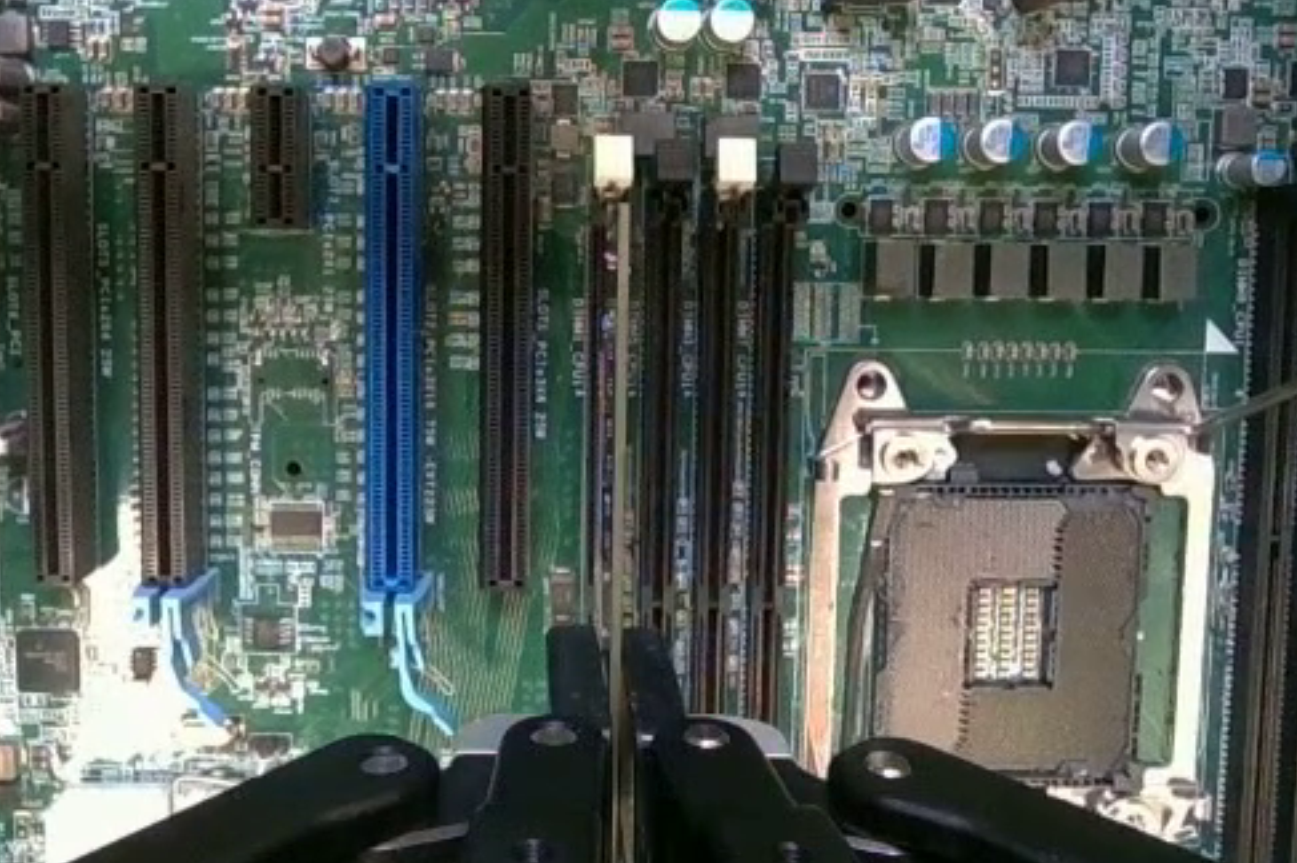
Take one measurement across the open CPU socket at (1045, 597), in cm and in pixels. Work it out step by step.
Physical size ≈ 7.6 cm
Endpoints: (807, 590), (1206, 603)
Size in the image = sqrt((1206 - 807)^2 + (603 - 590)^2) = 399 px
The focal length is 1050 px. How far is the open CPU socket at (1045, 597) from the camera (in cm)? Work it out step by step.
Distance from the camera = focal length * physical size / size in the image = 1050 * 7.6 / 399 = 20.0 cm
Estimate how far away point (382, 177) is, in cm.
18.2
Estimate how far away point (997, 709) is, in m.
0.20
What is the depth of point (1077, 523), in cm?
19.5
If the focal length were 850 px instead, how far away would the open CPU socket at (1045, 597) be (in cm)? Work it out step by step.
Distance from the camera = focal length * physical size / size in the image = 850 * 7.6 / 399 = 16.2 cm
